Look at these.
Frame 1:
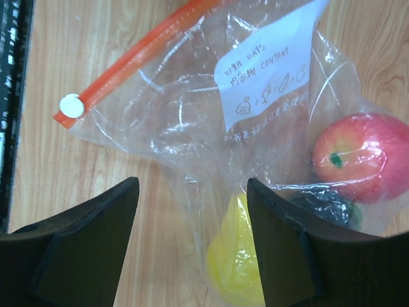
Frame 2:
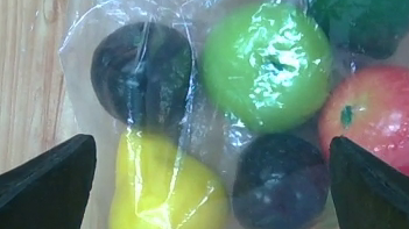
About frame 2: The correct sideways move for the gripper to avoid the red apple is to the left.
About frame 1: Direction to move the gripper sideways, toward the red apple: right.
